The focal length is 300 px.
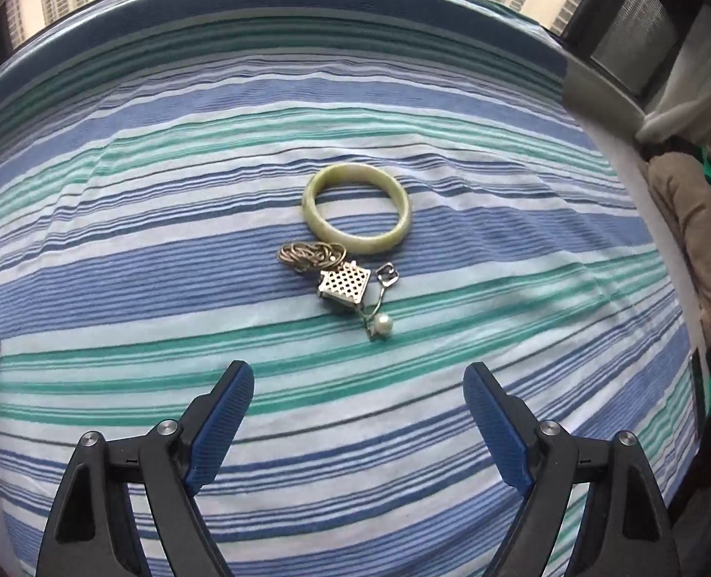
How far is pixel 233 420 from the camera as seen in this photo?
0.295 feet

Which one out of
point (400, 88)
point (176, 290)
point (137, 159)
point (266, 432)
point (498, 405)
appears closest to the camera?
point (498, 405)

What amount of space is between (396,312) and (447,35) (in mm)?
464

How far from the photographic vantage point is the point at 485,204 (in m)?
0.244

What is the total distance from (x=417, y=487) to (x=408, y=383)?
0.065 meters

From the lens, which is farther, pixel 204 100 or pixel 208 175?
pixel 204 100

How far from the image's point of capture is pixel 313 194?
0.203 meters

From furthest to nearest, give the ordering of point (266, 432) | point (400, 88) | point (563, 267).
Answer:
point (400, 88) > point (563, 267) > point (266, 432)

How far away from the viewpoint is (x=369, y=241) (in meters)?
0.192

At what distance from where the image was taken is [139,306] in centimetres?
15.5

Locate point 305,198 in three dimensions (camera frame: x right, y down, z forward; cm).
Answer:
(-3.4, -6.2, 19.9)

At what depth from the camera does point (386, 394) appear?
16.5 centimetres

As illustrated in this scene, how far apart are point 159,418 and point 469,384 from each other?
161 millimetres

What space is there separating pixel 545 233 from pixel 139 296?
1.114 ft

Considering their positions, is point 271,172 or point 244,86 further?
point 244,86

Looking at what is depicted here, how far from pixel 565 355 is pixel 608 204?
0.985 ft

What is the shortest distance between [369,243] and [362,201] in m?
0.044

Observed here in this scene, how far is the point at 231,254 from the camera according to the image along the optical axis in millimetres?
182

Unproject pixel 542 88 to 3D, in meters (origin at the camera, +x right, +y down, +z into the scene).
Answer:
(0.386, -0.411, 0.430)

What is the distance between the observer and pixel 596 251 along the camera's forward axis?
262 millimetres

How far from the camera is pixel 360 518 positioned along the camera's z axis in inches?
5.20

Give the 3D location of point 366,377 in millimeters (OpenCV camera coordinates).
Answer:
(6, 51, 167)
